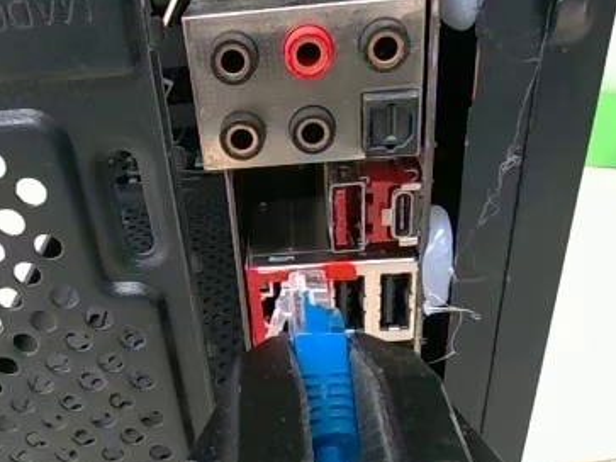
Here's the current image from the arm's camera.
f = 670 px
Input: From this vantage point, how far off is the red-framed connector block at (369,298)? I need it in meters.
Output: 0.133 m
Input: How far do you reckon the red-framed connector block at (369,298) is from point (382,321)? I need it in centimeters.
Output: 0.8 cm
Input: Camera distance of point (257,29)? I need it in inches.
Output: 4.2 in
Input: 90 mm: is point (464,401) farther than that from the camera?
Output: yes
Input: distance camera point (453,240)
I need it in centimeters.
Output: 12.6 cm
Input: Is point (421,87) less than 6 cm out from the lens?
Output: no
